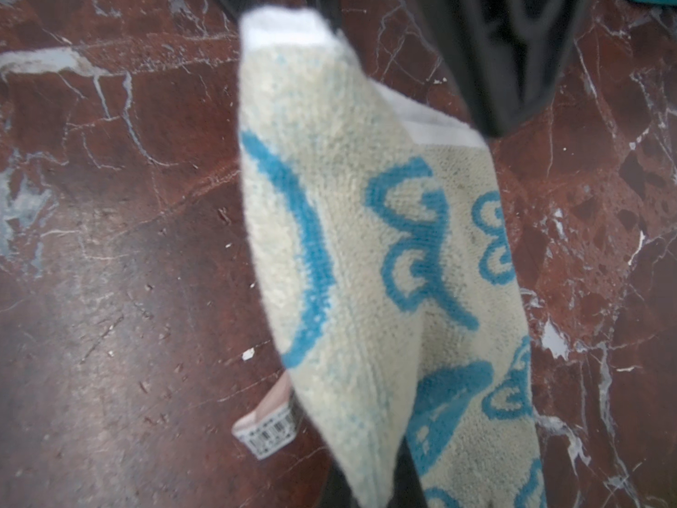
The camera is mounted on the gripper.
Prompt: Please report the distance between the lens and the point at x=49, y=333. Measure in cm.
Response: ~12.4 cm

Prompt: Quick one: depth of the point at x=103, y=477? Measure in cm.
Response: ~11.9 cm

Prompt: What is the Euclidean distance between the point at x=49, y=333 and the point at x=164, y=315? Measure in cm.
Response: ~3.7 cm

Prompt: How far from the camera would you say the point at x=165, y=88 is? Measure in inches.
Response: ~5.8 in

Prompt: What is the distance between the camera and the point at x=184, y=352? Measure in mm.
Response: ~130 mm

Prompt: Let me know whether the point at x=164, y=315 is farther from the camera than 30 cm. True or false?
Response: false

